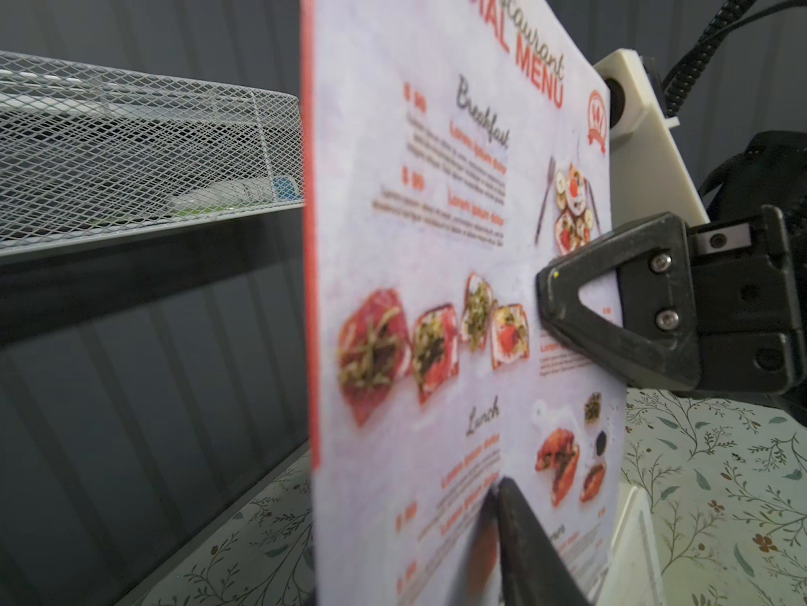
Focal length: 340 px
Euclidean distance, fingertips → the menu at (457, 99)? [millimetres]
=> approx. 95 millimetres
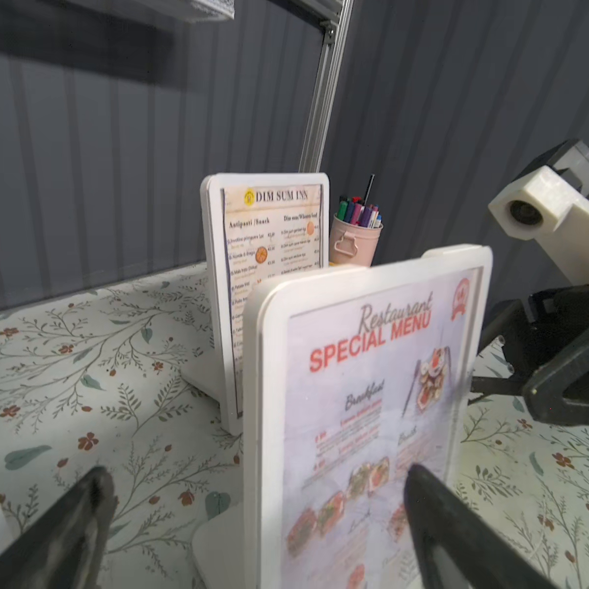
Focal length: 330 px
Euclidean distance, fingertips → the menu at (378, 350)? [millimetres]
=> approx. 74 millimetres
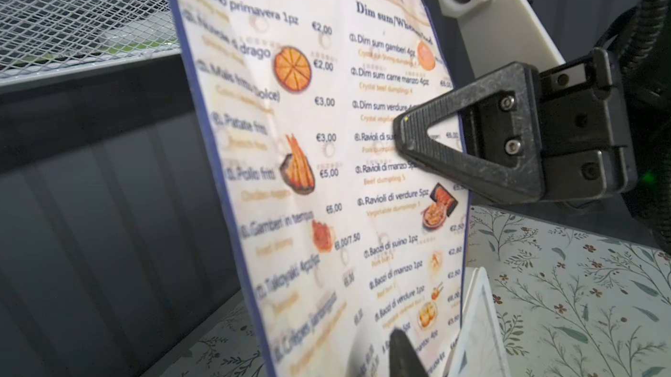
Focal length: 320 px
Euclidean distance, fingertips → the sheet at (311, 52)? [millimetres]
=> approx. 90 millimetres
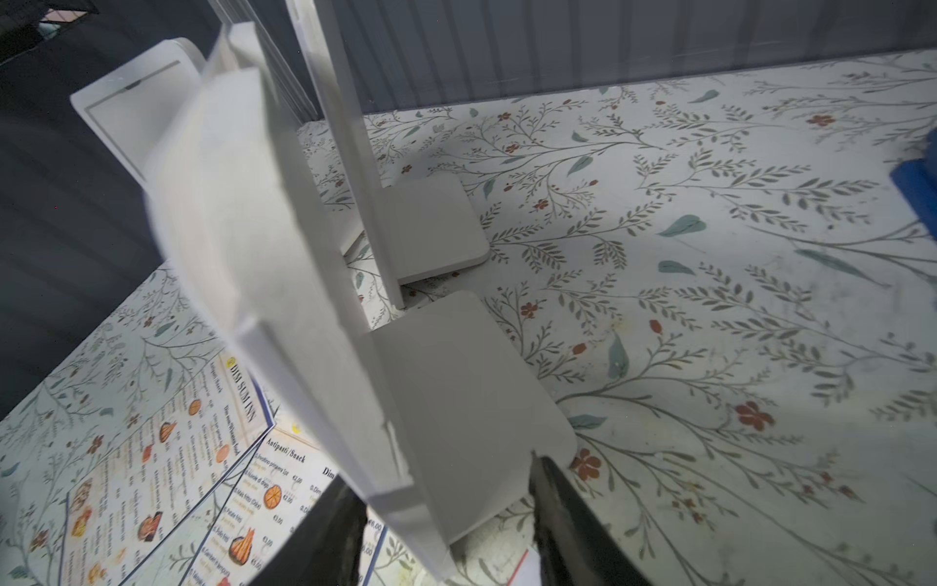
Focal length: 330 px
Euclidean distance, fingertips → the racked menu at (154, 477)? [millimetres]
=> approx. 347 millimetres
